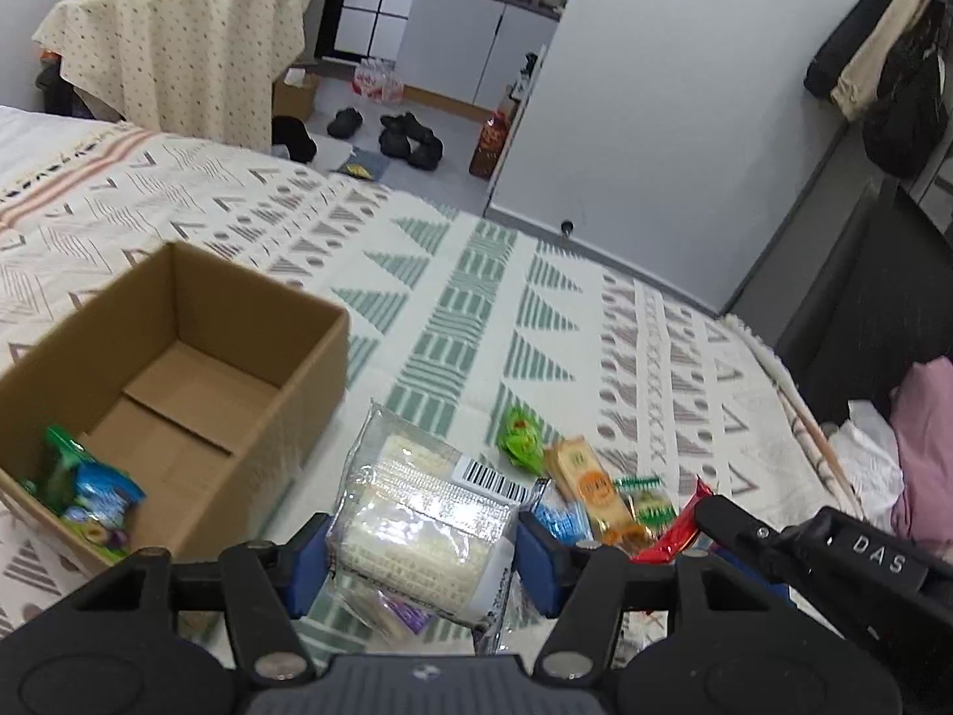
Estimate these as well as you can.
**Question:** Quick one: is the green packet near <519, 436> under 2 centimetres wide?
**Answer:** no

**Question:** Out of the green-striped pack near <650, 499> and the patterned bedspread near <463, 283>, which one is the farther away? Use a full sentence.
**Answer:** Of the pair the green-striped pack near <650, 499> and the patterned bedspread near <463, 283>, the one farther out is the patterned bedspread.

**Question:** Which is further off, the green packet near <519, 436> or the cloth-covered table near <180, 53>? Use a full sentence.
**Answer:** Out of the green packet near <519, 436> and the cloth-covered table near <180, 53>, the one further from the camera is the cloth-covered table.

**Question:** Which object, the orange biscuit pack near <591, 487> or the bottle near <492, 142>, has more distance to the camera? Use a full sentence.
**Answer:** Of the orange biscuit pack near <591, 487> and the bottle near <492, 142>, the one with the larger depth is the bottle.

